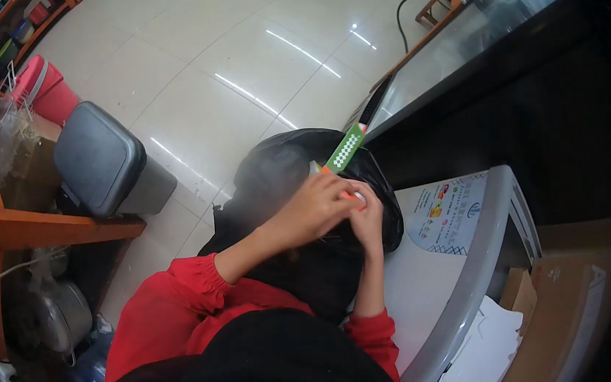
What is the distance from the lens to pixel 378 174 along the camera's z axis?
59.3 centimetres

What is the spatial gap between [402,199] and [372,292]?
1.428ft

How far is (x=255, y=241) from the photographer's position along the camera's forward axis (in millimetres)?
296

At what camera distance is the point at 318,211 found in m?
0.289

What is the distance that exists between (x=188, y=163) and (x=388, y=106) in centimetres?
86.4

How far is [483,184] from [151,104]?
1351 mm

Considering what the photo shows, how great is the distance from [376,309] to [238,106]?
3.245ft

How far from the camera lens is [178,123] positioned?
3.031 ft

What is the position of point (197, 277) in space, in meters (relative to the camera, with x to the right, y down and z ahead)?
(-0.149, 0.122, 0.276)

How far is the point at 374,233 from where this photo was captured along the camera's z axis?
1.204 feet

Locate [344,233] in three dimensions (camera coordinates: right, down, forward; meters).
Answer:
(0.085, 0.092, 0.487)

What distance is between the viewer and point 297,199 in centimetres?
30.7

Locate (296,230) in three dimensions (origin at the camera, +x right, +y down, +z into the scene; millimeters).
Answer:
(-11, 50, 291)

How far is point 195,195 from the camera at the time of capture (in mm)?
918

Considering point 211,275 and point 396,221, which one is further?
point 396,221

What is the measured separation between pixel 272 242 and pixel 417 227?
42.2 centimetres

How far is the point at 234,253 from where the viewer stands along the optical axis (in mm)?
296

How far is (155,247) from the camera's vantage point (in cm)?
80.9

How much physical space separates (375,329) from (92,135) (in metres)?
0.812
